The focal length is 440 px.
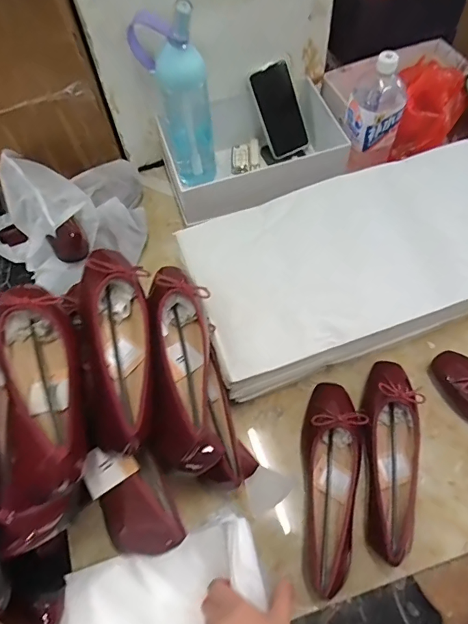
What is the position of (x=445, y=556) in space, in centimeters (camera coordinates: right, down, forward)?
(26.9, 31.0, 55.9)

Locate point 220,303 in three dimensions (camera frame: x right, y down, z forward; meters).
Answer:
(-0.018, -0.011, 0.613)

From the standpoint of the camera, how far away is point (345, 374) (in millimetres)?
679

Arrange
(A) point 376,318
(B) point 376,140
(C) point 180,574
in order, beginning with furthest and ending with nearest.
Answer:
(B) point 376,140
(A) point 376,318
(C) point 180,574

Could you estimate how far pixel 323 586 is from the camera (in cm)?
51.0

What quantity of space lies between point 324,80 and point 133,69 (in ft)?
1.164

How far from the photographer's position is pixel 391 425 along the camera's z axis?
2.024ft

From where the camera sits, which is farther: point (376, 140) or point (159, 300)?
point (376, 140)

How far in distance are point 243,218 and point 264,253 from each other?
0.075 m

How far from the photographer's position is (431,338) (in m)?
0.692

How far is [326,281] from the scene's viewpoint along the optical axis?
2.067 ft

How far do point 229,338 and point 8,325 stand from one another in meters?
0.266

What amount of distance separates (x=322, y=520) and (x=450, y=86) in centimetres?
72.6

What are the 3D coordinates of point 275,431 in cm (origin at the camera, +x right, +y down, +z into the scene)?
(6.0, 17.4, 64.2)

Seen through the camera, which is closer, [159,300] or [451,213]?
[159,300]

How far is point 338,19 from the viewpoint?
35.04 inches

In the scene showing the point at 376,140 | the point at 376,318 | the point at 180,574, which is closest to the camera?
the point at 180,574

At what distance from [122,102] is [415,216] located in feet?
1.689

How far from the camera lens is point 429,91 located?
759 mm

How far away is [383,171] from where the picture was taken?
2.216ft

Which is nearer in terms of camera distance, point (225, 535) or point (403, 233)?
point (225, 535)

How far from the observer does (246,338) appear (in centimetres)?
59.5

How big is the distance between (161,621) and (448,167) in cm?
72.4
